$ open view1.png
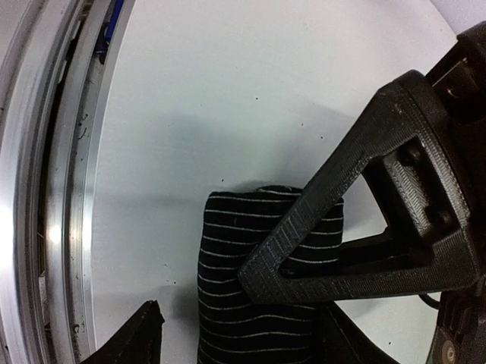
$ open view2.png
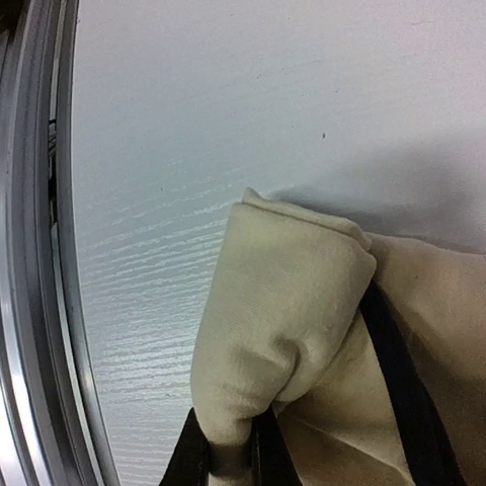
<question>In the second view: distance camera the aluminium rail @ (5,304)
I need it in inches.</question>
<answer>Approximately 5.1 inches.</answer>
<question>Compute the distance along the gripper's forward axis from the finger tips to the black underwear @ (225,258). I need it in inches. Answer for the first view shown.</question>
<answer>Approximately 0.4 inches.</answer>
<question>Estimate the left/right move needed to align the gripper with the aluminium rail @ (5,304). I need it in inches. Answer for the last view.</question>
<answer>3.8 inches left.</answer>
